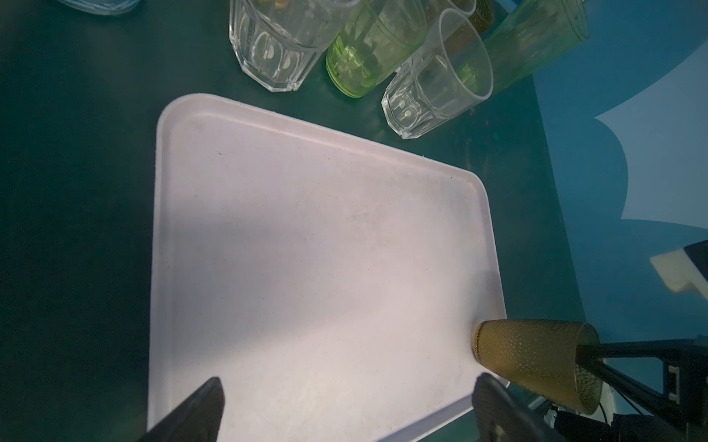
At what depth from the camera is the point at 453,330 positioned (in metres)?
0.287

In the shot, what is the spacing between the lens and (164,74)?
174 millimetres

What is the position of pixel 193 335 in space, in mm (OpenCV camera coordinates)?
(-98, 55, 157)

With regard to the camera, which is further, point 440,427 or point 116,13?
point 440,427

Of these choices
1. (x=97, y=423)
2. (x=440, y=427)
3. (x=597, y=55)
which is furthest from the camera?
(x=597, y=55)

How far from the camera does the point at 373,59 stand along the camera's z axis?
8.58 inches

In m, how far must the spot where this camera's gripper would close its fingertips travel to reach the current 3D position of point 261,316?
0.107

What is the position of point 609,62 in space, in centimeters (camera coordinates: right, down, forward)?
(53.5, -34.6, 51.1)

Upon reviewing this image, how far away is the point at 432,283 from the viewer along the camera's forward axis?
0.924ft

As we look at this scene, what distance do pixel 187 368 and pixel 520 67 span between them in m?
0.472

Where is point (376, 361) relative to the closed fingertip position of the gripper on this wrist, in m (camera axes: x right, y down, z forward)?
(0.025, 0.051, 0.131)

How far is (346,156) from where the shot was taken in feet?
0.802

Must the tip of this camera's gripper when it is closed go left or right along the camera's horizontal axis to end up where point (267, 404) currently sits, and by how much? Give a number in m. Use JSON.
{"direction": "left", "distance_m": 0.056}

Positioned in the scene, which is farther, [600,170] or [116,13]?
[600,170]

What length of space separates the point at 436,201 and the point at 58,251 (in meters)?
0.322

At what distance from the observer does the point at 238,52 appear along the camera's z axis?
0.649ft

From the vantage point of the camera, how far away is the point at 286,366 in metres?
0.184

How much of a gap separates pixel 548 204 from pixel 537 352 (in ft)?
1.294

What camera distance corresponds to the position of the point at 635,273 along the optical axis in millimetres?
502

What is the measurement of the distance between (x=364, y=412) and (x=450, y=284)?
16.3cm

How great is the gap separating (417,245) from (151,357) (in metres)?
0.241

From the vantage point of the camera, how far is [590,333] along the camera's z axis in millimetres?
243

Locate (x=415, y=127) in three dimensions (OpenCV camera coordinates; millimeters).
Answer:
(74, -119, 276)

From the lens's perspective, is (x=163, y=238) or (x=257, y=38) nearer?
(x=163, y=238)

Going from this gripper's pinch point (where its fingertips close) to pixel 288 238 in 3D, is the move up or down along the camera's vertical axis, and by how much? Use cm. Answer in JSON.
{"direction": "up", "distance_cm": 5.3}

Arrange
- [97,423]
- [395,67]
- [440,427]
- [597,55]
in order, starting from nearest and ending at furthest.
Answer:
[97,423] < [395,67] < [440,427] < [597,55]

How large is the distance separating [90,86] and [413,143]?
28.4 centimetres
